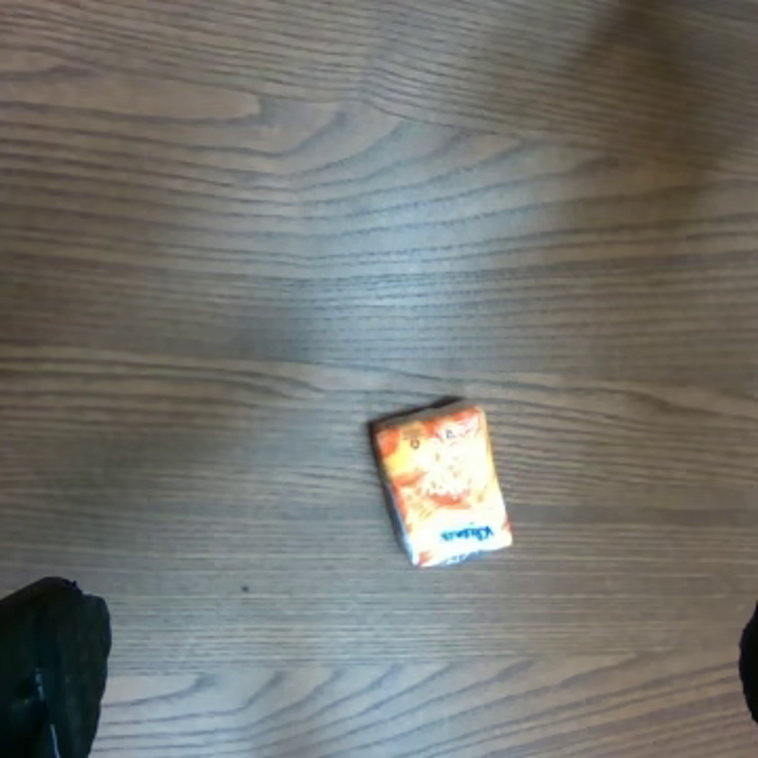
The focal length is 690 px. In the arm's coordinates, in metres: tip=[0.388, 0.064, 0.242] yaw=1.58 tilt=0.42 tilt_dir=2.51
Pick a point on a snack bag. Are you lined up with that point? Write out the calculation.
Snack bag: at (432, 443)
Where the gripper would land: (288, 386)
Offset right in the picture ≈ 0.065 m
Offset up in the picture ≈ -0.025 m
Picture right, in the arm's axes = (cos(yaw), sin(yaw)) = (cos(1.58), sin(1.58)) = (-0.009, 1.000)
Picture up, in the arm's axes = (-sin(yaw), cos(yaw)) = (-1.000, -0.009)
Move = offset right · picture right + offset up · picture up = 0.065 · (-0.009, 1.000) + (-0.025) · (-1.000, -0.009) = (0.024, 0.065) m
New position = tip + move = (0.388, 0.064) + (0.024, 0.065) = (0.412, 0.129) m
Distance to move = √(0.024² + 0.065²) = 0.069 m
Lined up (within 0.02 m)? 0.069 ≥ 0.02, so no
